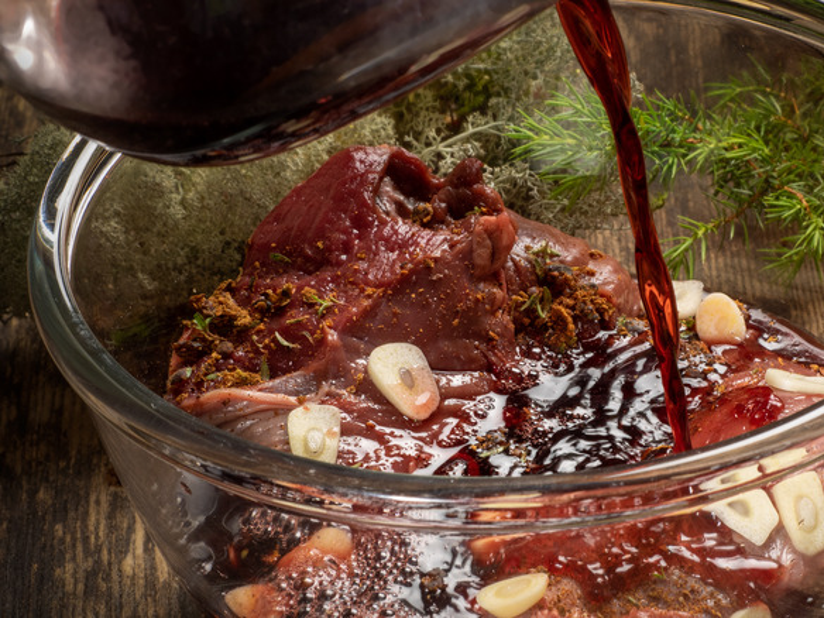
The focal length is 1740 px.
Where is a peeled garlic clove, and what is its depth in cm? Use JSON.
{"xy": [803, 511], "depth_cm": 47.5}
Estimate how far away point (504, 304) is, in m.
0.57
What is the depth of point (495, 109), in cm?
64.9
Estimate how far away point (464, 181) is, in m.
0.59
